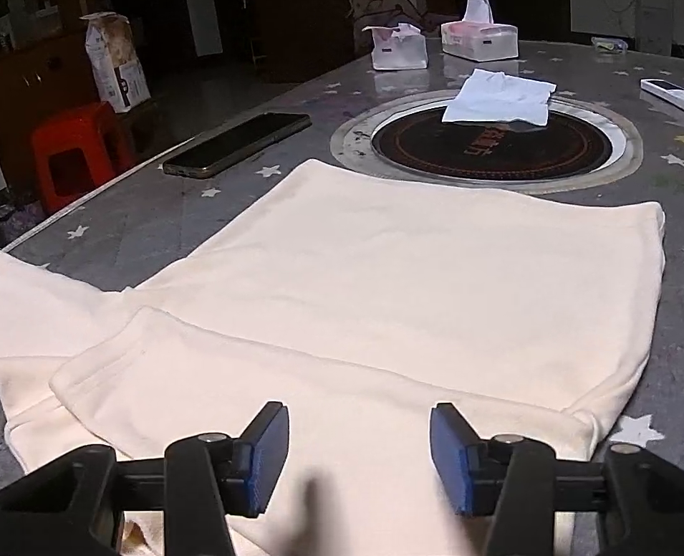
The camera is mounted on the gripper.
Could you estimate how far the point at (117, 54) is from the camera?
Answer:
198.7 cm
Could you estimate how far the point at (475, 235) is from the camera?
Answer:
32.3 cm
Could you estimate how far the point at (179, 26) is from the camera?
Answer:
456.9 cm
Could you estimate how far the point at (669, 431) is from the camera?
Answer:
18.6 cm
